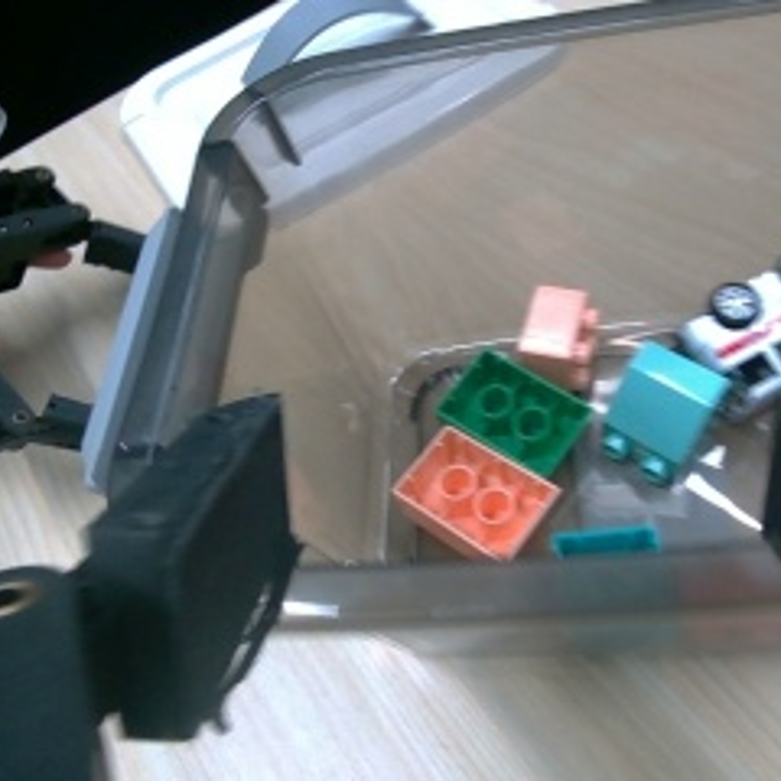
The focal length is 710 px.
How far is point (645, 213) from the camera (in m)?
0.260
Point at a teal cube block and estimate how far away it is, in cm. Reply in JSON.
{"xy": [665, 405], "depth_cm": 23.7}
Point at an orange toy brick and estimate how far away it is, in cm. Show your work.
Position in the image: (476, 489)
Opposite edges: (449, 542), (496, 456)
Span in pixels = √((496 − 449)² + (542 − 456)²) = 98 px
True span ≈ 3.3 cm
Distance from the camera = focal length × true span ÷ span in pixels = 710 × 3.3 ÷ 98 = 23.9 cm
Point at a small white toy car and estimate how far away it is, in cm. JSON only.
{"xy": [769, 330], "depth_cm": 23.4}
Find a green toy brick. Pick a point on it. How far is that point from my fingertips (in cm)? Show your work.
Where the fingertips would meet: pixel (519, 431), depth ≈ 11.2 cm
Green toy brick: pixel (512, 405), depth ≈ 25.4 cm
Ahead = object depth − fingertip depth = 25.4 − 11.2 = 14.2 cm
Right of the fingertips ≈ 0.9 cm
Down from the fingertips ≈ -0.1 cm
Total distance = √(ahead² + right² + down²) = √(14.2² + 0.9² + (-0.1)²) = 14.2 cm
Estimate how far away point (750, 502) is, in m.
0.247
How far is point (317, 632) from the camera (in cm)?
12.2
